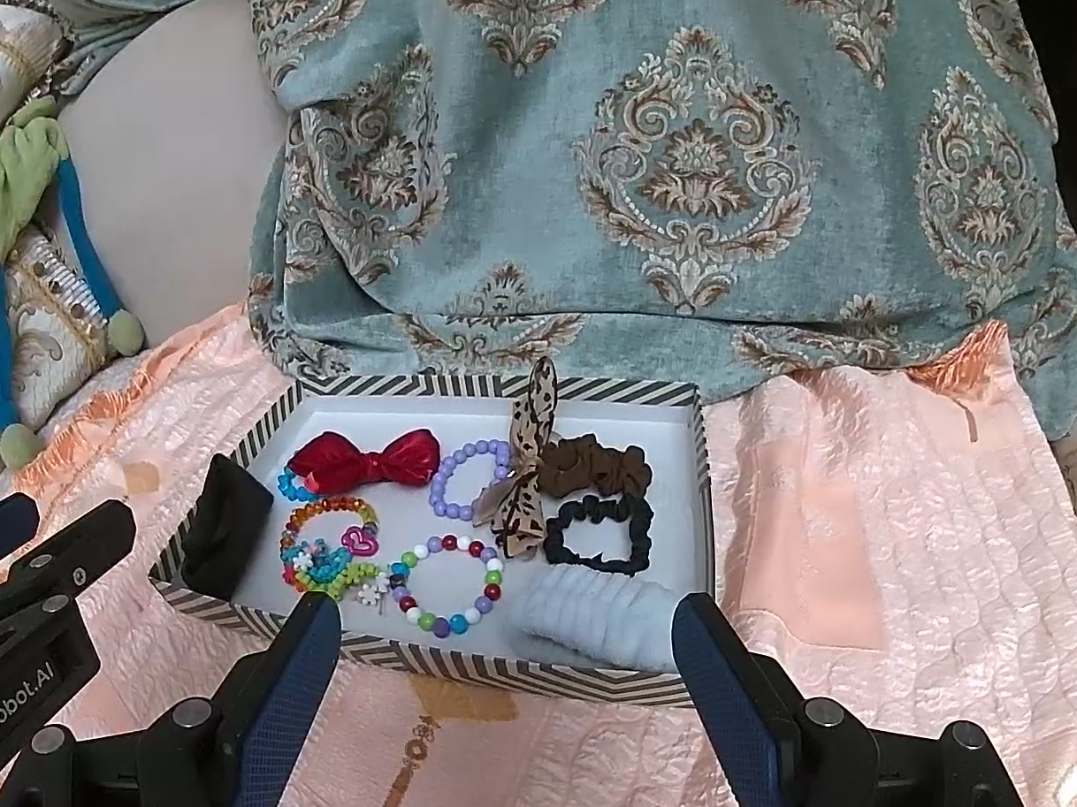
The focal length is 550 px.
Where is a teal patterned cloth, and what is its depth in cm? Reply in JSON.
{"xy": [712, 110], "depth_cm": 37.6}
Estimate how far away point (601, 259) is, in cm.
45.0
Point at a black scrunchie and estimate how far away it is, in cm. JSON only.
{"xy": [628, 509], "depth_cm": 32.2}
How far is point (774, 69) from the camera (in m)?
0.33
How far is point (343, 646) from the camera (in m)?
0.26
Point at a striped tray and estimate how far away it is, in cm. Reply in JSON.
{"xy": [604, 684], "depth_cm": 22.6}
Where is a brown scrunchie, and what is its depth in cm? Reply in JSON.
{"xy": [569, 465], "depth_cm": 35.1}
